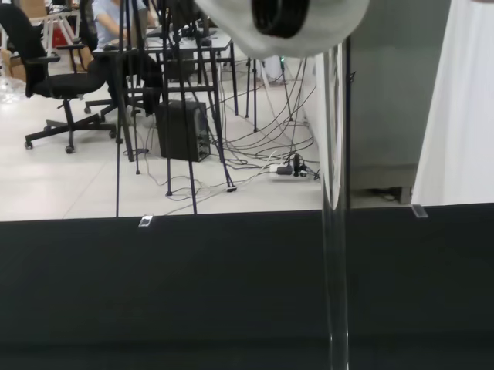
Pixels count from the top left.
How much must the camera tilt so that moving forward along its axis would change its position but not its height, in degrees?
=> 25
